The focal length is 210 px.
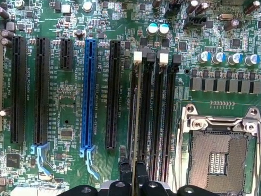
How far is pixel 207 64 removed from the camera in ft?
0.613

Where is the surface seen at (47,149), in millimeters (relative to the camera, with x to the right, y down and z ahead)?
(-73, 46, 178)

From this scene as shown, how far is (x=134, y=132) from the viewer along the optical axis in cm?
17.4

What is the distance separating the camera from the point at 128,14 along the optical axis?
18.2 cm

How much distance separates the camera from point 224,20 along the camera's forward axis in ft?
0.615

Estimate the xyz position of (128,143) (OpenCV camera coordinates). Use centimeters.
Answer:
(-0.2, 4.0, 18.2)

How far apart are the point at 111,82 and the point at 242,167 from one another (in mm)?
137

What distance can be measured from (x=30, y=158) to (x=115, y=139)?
0.078 metres

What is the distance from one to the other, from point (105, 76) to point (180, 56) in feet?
0.209

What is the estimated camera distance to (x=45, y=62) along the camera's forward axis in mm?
170

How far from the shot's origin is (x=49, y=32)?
0.178 m

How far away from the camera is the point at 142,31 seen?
183 millimetres

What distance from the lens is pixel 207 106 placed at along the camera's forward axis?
0.187 m

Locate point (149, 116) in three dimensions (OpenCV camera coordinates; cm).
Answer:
(1.6, 1.6, 18.2)

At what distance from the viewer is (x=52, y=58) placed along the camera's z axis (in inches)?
7.01

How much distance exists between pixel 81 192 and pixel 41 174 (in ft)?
0.336

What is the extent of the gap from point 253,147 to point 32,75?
20.5 cm
